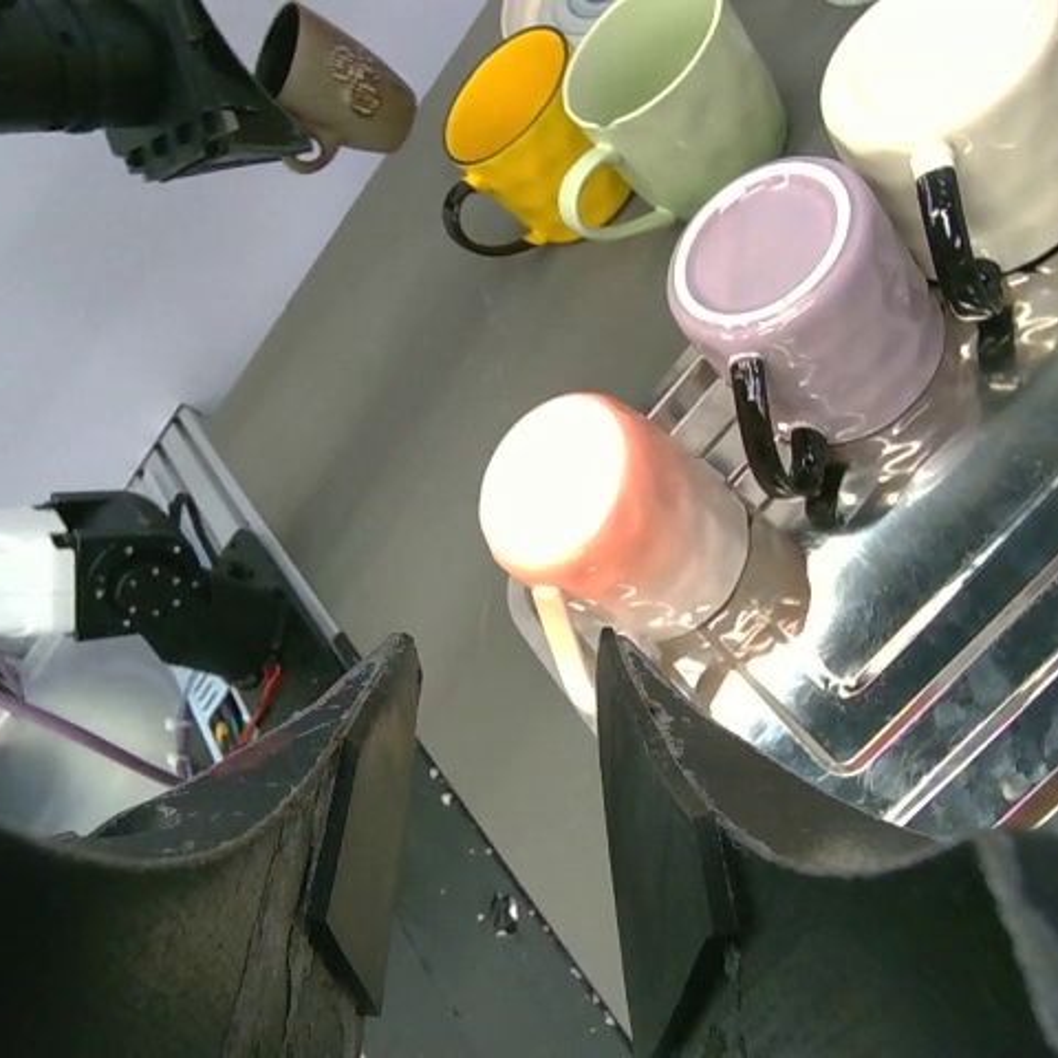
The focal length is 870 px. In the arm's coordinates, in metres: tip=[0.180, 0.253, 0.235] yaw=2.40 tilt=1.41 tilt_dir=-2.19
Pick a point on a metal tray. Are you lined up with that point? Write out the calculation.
Metal tray: pixel (1001, 649)
Going straight down, the gripper lands at: (886, 829)
Gap right in the image ≈ 0.051 m
Gap up in the image ≈ 0.056 m
Image right, in the arm's axes = (cos(yaw), sin(yaw)) = (cos(2.40), sin(2.40)) = (-0.737, 0.675)
Image up, in the arm's axes = (-sin(yaw), cos(yaw)) = (-0.675, -0.737)
Move = gap right · image right + gap up · image up = 0.051 · (-0.737, 0.675) + 0.056 · (-0.675, -0.737) = (-0.075, -0.007) m
Target = tip + move = (0.180, 0.253) + (-0.075, -0.007) = (0.105, 0.246) m
Length of the move = √((-0.075)² + (-0.007)²) = 0.075 m
Lined up (within 0.02 m)? 0.075 ≥ 0.02, so no
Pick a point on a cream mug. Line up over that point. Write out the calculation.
Cream mug: pixel (948, 93)
Going straight down, the gripper lands at: (886, 829)
Gap right in the image ≈ 0.092 m
Gap up in the image ≈ 0.220 m
Image right, in the arm's axes = (cos(yaw), sin(yaw)) = (cos(2.40), sin(2.40)) = (-0.737, 0.675)
Image up, in the arm's axes = (-sin(yaw), cos(yaw)) = (-0.675, -0.737)
Move = gap right · image right + gap up · image up = 0.092 · (-0.737, 0.675) + 0.220 · (-0.675, -0.737) = (-0.216, -0.100) m
Target = tip + move = (0.180, 0.253) + (-0.216, -0.100) = (-0.036, 0.153) m
Length of the move = √((-0.216)² + (-0.100)²) = 0.238 m
Lined up before the move (within 0.02 m)? 0.238 ≥ 0.02, so no
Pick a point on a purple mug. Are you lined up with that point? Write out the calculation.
Purple mug: pixel (796, 285)
Going straight down, the gripper lands at: (886, 829)
Gap right in the image ≈ 0.029 m, after correcting for the viewing angle (in raw pixels, the point is left of the landing spot)
Gap up in the image ≈ 0.170 m
Image right, in the arm's axes = (cos(yaw), sin(yaw)) = (cos(2.40), sin(2.40)) = (-0.737, 0.675)
Image up, in the arm's axes = (-sin(yaw), cos(yaw)) = (-0.675, -0.737)
Move = gap right · image right + gap up · image up = 0.029 · (-0.737, 0.675) + 0.170 · (-0.675, -0.737) = (-0.136, -0.106) m
Target = tip + move = (0.180, 0.253) + (-0.136, -0.106) = (0.044, 0.147) m
Length of the move = √((-0.136)² + (-0.106)²) = 0.172 m
Lined up (within 0.02 m)? 0.172 ≥ 0.02, so no
